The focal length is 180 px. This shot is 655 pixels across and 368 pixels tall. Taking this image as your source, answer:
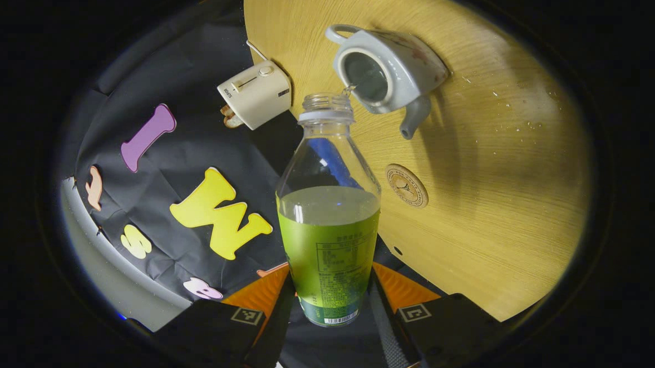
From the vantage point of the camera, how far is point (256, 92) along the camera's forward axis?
11.38 inches

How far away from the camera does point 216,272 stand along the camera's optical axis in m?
0.566

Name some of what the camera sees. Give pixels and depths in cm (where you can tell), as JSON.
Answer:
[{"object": "open white teapot", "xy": [395, 67], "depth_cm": 8.1}, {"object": "table", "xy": [500, 183]}, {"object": "clear water bottle", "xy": [329, 233]}, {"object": "round coaster", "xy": [407, 186], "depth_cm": 33.0}]

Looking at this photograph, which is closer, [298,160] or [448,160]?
[298,160]

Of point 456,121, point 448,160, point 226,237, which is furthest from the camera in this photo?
point 226,237

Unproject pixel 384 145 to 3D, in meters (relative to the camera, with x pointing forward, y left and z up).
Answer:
(0.299, -0.102, 0.079)

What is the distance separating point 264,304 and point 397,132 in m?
0.276

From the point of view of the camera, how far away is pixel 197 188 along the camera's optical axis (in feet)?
1.629

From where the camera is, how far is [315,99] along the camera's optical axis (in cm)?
8.9

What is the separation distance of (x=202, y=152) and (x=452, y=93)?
65.6cm

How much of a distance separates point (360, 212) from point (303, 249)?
37 millimetres

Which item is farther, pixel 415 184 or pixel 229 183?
pixel 229 183

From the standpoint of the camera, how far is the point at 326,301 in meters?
0.093

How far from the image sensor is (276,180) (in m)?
0.569

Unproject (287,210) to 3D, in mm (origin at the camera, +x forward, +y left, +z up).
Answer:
(86, 20, -15)

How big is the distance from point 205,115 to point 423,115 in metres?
0.641

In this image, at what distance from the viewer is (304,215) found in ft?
0.267

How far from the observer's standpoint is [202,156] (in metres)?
0.483
